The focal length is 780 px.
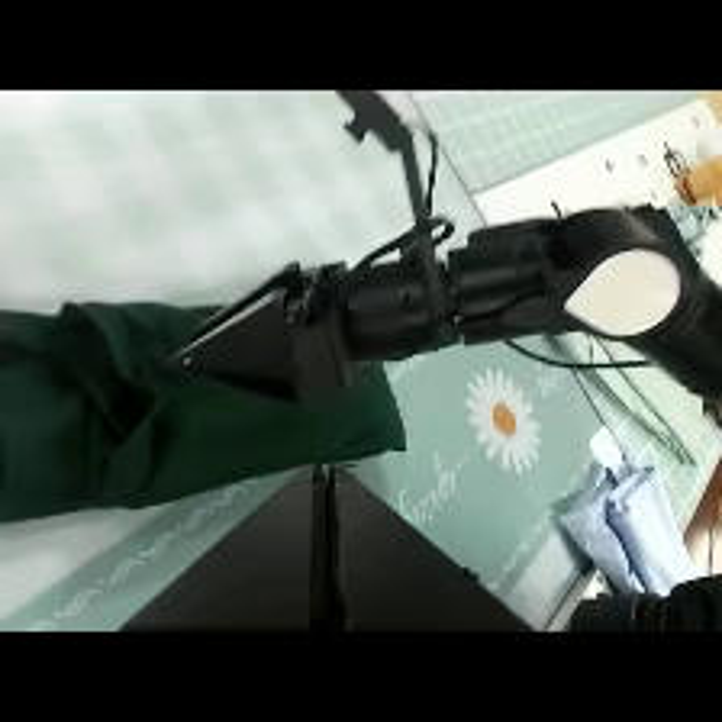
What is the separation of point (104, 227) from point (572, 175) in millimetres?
823

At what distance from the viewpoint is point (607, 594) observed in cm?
83.9

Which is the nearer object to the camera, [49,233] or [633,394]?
[49,233]

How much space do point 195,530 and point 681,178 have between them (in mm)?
1321

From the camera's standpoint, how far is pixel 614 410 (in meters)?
1.024

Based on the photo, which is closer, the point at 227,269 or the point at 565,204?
the point at 227,269

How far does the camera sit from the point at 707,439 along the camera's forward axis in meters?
1.157

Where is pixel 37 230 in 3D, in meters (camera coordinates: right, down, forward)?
(-0.222, -0.106, 0.574)

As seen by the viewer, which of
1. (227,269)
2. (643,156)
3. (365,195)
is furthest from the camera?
(643,156)

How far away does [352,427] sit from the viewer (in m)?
0.681

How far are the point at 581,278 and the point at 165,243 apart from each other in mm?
349

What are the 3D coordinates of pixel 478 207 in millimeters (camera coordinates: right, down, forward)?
(181, -211, 984)

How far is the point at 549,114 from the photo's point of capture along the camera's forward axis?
1.221 m

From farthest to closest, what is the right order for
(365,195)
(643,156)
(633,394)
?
(643,156)
(633,394)
(365,195)

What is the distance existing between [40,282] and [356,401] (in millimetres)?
282

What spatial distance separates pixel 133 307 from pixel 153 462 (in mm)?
119

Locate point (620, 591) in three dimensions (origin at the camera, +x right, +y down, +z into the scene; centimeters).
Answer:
(31.2, 24.0, 84.9)

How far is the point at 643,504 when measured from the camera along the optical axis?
0.905 m

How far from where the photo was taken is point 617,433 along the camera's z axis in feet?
3.311

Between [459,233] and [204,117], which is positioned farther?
[459,233]

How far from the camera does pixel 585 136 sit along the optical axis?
127.8 centimetres

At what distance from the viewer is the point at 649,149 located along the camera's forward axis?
1452mm

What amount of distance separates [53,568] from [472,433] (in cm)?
46.1
